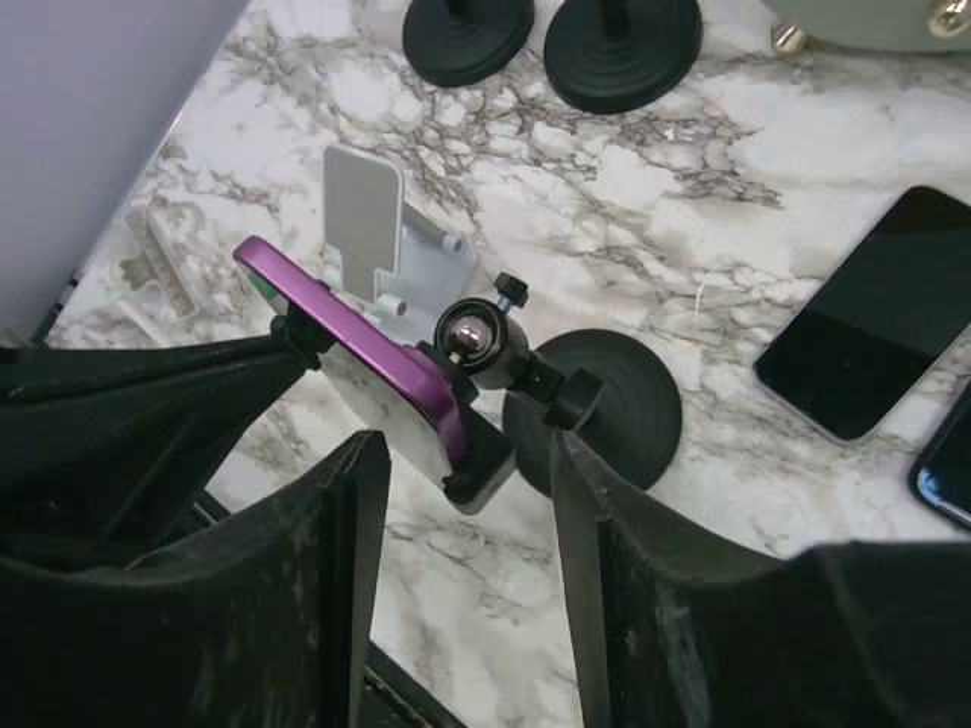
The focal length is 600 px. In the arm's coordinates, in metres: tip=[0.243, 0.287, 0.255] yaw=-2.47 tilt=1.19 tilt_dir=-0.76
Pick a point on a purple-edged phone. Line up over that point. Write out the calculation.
Purple-edged phone: pixel (389, 382)
Where the gripper would land: (466, 446)
Offset right in the image ≈ -0.008 m
Offset up in the image ≈ 0.012 m
Image right, in the arm's axes = (cos(yaw), sin(yaw)) = (cos(-2.47), sin(-2.47)) = (-0.783, -0.622)
Image up, in the arm's axes = (-sin(yaw), cos(yaw)) = (0.622, -0.783)
Move = offset right * image right + offset up * image up = -0.008 * (-0.783, -0.622) + 0.012 * (0.622, -0.783) = (0.014, -0.004) m
New position = tip + move = (0.243, 0.287) + (0.014, -0.004) = (0.257, 0.283) m
Distance to move = sqrt(0.014^2 + (-0.004)^2) = 0.015 m
Lined up already (within 0.02 m)? 0.015 < 0.02, so yes
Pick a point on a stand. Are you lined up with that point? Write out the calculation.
Stand: pixel (615, 53)
Where the gripper would land: (466, 446)
Offset right in the image ≈ 0.028 m
Offset up in the image ≈ 0.306 m
Image right, in the arm's axes = (cos(yaw), sin(yaw)) = (cos(-2.47), sin(-2.47)) = (-0.783, -0.622)
Image up, in the arm's axes = (-sin(yaw), cos(yaw)) = (0.622, -0.783)
Move = offset right * image right + offset up * image up = 0.028 * (-0.783, -0.622) + 0.306 * (0.622, -0.783) = (0.168, -0.257) m
New position = tip + move = (0.243, 0.287) + (0.168, -0.257) = (0.411, 0.030) m
Distance to move = sqrt(0.168^2 + (-0.257)^2) = 0.307 m
Lined up (within 0.02 m)? 0.307 >= 0.02, so no
